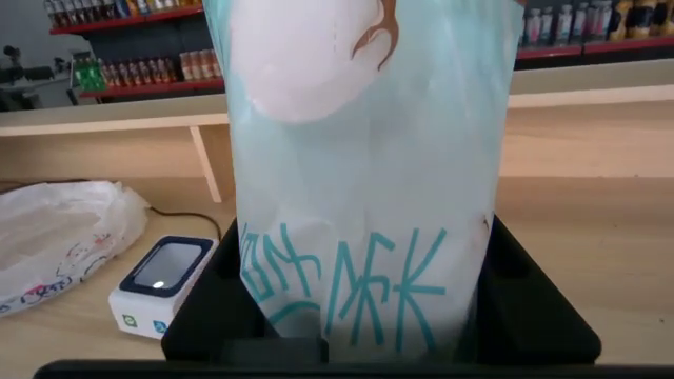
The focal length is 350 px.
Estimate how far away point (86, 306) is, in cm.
45.8
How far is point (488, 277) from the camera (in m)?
0.079
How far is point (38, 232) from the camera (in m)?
0.627
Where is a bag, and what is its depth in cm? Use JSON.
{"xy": [369, 79], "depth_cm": 6.3}
